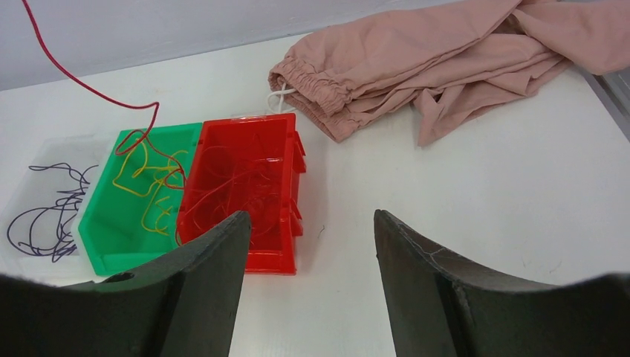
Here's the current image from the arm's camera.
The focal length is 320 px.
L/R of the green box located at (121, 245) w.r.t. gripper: Left
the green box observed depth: 39.9cm
